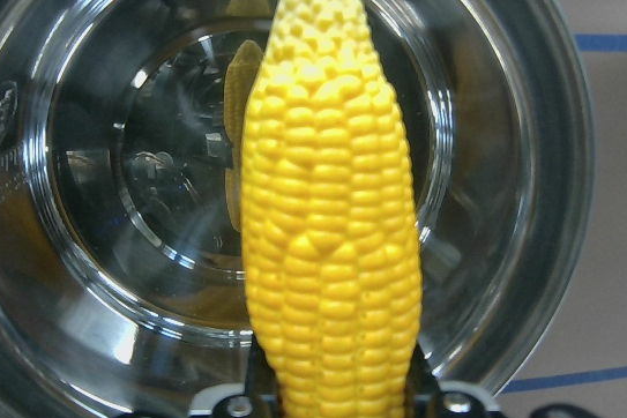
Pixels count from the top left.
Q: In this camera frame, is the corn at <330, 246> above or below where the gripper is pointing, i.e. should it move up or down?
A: up
